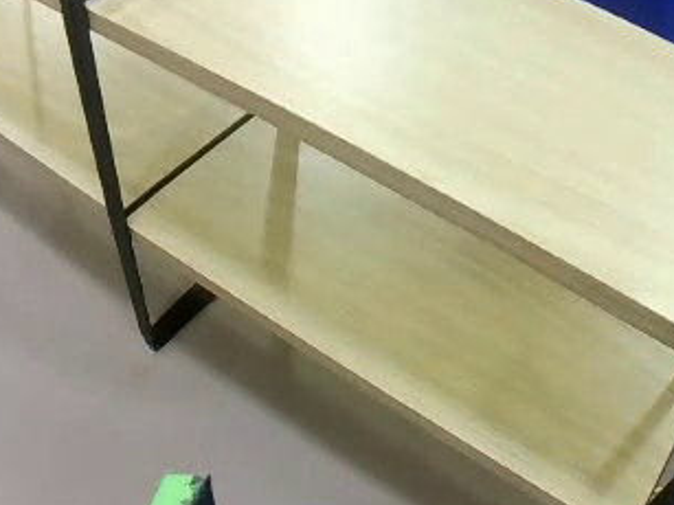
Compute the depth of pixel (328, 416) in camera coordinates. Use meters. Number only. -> 0.643
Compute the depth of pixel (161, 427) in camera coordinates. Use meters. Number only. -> 0.628
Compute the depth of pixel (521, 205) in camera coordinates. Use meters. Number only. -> 0.332
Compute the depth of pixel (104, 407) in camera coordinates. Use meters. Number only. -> 0.636
